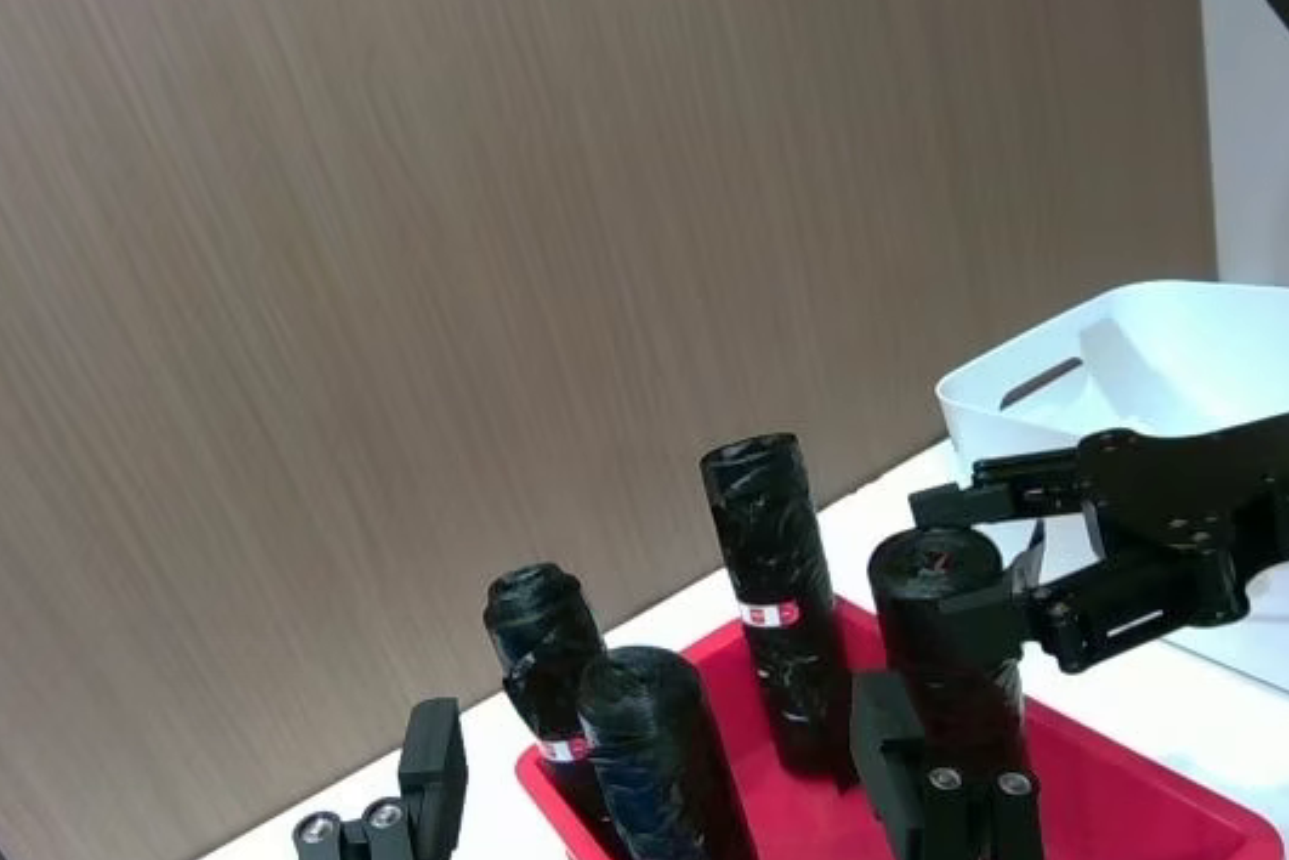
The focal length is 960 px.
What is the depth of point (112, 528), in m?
0.493
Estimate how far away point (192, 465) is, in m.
0.505
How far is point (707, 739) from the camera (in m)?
0.305
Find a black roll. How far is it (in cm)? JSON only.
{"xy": [649, 725], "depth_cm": 28.9}
